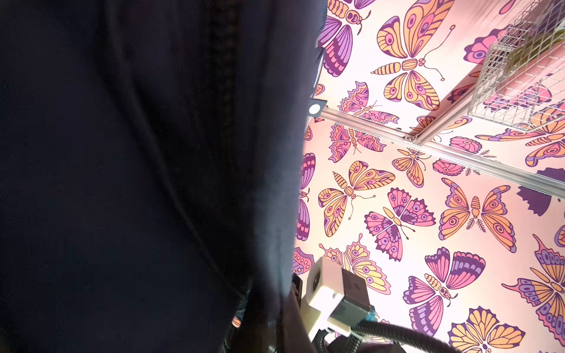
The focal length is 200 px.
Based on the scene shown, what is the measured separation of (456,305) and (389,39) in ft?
2.537

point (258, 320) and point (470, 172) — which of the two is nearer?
point (258, 320)

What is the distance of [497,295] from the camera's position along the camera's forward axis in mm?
616

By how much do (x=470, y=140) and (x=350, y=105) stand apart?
1.279 feet

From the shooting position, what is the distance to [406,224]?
0.706 metres

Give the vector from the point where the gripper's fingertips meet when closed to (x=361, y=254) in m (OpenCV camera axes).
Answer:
(0.325, 0.226, 0.615)

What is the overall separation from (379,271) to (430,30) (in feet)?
2.171

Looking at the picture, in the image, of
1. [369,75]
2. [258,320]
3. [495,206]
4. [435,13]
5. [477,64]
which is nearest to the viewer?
[258,320]

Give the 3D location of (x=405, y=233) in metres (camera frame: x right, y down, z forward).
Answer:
(0.477, 0.202, 0.699)

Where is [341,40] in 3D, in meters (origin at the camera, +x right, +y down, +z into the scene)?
(0.187, -0.328, 0.524)

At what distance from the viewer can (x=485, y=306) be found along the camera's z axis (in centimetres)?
61.4

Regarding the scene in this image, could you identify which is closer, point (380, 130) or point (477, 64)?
point (477, 64)

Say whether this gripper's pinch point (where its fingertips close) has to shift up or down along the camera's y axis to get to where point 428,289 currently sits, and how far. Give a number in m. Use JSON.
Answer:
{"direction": "down", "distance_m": 0.309}

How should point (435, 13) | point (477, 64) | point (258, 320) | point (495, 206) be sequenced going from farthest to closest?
1. point (495, 206)
2. point (477, 64)
3. point (435, 13)
4. point (258, 320)

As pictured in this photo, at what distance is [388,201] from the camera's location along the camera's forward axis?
2.408ft

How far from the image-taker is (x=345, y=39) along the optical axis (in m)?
0.518

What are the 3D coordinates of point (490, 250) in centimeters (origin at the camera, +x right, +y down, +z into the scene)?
(71.4, 23.8, 64.4)

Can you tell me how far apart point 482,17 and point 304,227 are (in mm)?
670

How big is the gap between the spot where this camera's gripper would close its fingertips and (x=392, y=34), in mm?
578

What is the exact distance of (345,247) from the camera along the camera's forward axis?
72.4 centimetres

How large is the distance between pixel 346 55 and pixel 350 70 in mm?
55

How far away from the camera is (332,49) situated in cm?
56.0

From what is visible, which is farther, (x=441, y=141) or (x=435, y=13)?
(x=441, y=141)

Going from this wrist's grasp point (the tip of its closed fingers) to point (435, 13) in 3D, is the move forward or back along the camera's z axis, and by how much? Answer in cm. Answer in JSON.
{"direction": "forward", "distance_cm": 29.6}

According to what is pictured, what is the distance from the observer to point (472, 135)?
0.618 metres

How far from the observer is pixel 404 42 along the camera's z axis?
463 millimetres

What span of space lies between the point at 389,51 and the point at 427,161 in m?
0.449
